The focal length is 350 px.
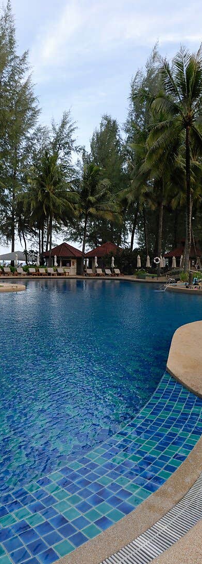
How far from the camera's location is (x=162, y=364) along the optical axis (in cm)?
537

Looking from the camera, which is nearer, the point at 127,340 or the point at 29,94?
the point at 127,340

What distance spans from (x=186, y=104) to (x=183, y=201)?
9.82 m

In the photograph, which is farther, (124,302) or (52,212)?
(52,212)

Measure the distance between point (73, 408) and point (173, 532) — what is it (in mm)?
2150

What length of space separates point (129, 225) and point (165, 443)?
34.1 metres

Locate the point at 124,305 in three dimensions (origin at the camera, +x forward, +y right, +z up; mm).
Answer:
(11691, 800, -833)

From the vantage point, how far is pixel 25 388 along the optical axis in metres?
4.38

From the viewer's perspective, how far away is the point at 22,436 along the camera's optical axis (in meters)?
3.27

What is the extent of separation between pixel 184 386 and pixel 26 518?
235 cm

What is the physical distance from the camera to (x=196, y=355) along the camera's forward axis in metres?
5.03

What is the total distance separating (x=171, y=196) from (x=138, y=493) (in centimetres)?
2354

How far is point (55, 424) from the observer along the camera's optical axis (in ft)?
11.5

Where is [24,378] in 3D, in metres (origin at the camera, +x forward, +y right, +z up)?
(4.74, -1.05, -1.34)

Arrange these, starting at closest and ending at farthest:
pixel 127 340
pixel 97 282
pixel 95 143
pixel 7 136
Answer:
pixel 127 340 → pixel 97 282 → pixel 7 136 → pixel 95 143

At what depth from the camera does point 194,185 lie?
2192 centimetres

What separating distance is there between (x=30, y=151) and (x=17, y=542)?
3341 centimetres

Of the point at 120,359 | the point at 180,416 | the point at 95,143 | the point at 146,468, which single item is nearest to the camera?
the point at 146,468

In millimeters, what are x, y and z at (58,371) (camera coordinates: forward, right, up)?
(5009, -615, -1319)

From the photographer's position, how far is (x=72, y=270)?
30.6 meters

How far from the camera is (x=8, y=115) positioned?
2697 centimetres

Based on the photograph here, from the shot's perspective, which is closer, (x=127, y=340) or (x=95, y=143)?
(x=127, y=340)

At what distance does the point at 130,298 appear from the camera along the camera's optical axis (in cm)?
1373
